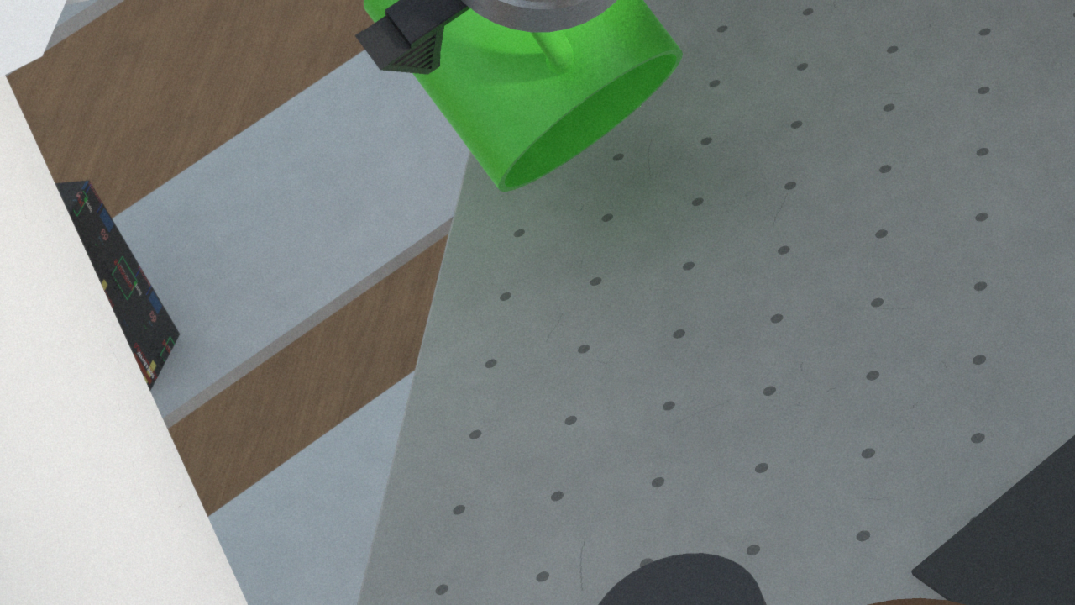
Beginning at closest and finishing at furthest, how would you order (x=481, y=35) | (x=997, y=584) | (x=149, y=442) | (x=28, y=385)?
(x=28, y=385) → (x=149, y=442) → (x=997, y=584) → (x=481, y=35)

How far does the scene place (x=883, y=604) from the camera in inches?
26.62

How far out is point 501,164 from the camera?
0.958 m

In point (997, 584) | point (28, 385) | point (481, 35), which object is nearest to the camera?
point (28, 385)

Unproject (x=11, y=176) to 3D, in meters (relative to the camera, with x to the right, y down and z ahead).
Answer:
(-0.101, -0.024, 0.483)

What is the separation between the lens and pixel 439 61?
0.922 metres

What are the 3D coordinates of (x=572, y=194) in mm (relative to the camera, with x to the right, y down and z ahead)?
(14, -44, 1029)

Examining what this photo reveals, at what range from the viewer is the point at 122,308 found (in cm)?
173.0

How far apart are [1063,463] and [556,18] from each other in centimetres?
22.5

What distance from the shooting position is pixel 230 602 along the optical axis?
21.42 inches

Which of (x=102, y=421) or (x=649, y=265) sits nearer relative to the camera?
(x=102, y=421)

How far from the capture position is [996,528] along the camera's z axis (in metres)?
0.815

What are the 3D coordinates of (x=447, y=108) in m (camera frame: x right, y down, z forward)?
(-0.035, -0.075, 0.971)

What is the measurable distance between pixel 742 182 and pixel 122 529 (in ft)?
1.714

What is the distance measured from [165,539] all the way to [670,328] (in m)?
0.446

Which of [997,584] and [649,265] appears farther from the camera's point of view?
[649,265]

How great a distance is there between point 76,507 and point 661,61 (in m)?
0.534

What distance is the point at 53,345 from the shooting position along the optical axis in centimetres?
49.3

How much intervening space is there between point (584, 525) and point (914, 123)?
0.223m

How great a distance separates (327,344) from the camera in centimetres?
223.7

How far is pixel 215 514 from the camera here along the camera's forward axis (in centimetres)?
210.2

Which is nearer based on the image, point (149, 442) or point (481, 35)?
point (149, 442)

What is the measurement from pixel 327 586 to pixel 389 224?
0.341 metres
